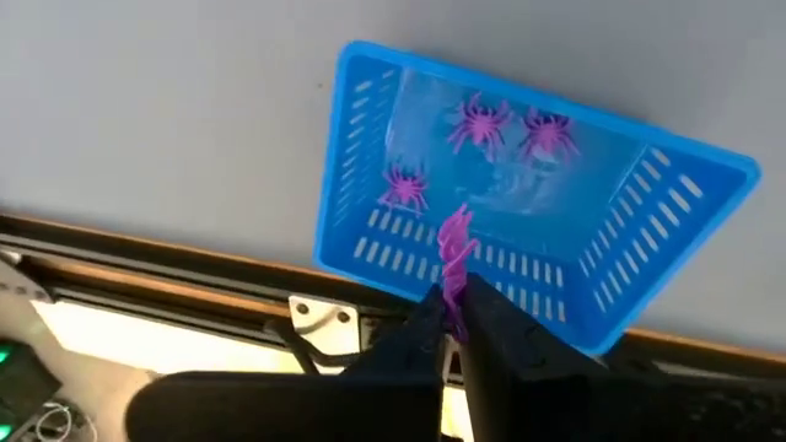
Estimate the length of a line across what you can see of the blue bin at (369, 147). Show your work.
Actual size ≈ 15.0 cm
Edges: (327, 150), (683, 259)
Size in pixels = √((683 − 327)² + (259 − 150)²) = 372 px
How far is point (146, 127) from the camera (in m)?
0.249
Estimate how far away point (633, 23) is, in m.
0.167
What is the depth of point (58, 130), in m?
0.266
